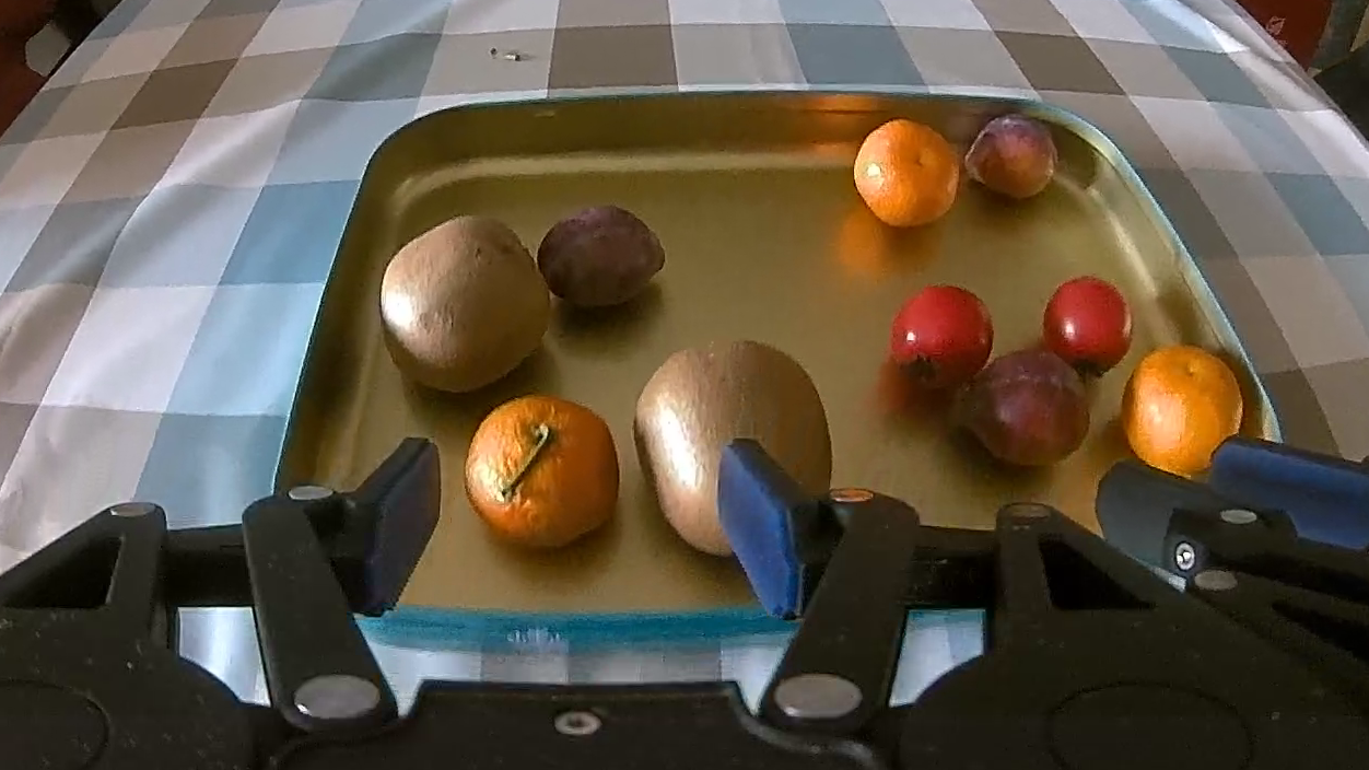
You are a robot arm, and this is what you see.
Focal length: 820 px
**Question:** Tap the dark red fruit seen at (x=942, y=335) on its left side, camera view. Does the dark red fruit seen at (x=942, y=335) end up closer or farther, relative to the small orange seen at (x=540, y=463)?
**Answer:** farther

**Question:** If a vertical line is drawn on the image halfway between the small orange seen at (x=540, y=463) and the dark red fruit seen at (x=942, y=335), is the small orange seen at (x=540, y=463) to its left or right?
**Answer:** left

